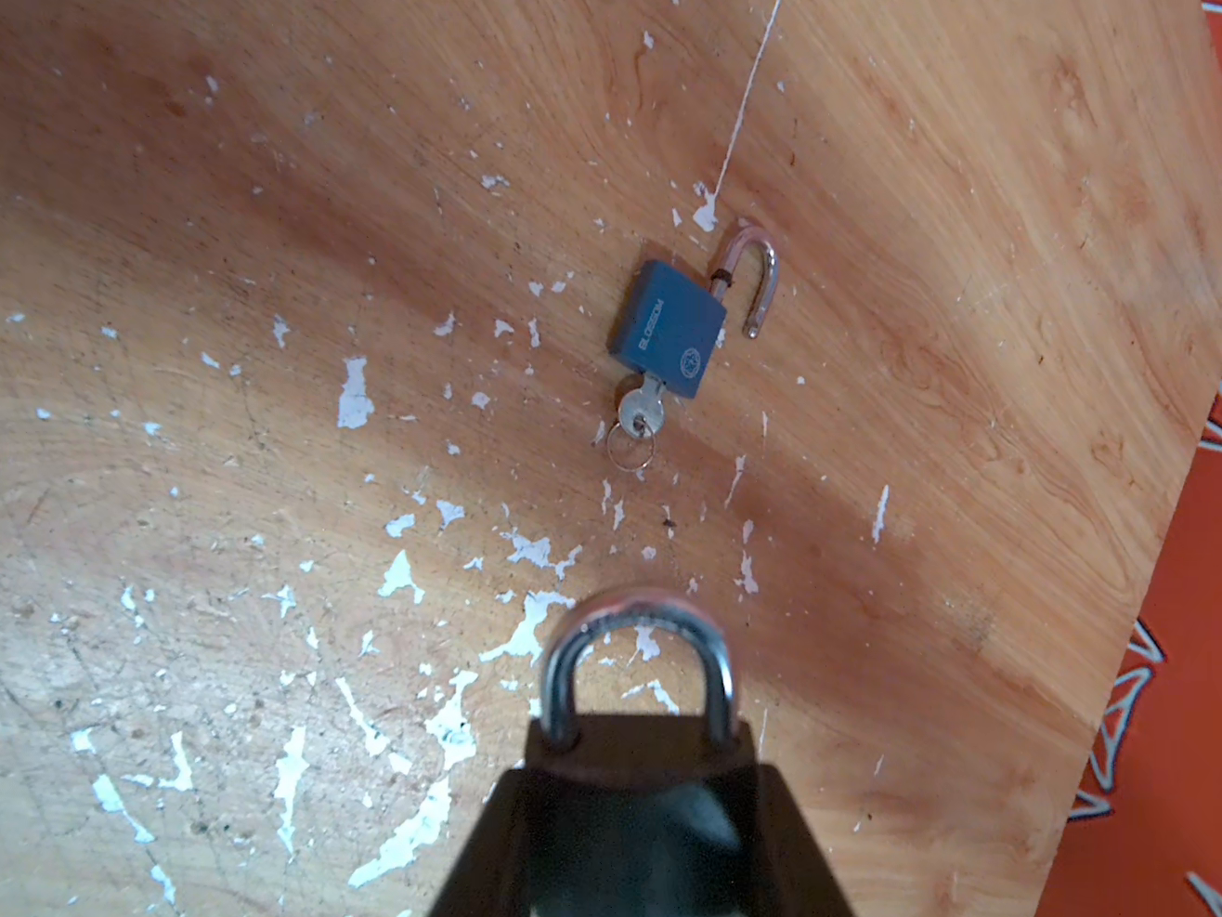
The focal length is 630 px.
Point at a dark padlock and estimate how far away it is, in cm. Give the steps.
Pixel: (646, 783)
Edges: (526, 764), (753, 764)
Size in pixels = 753 - 526 = 227 px
Real size: about 3.1 cm
Depth = focal length * real size / size in pixels = 630 * 3.1 / 227 = 8.6 cm
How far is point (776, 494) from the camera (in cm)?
28.1
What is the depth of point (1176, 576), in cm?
59.0
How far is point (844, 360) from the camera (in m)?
0.293
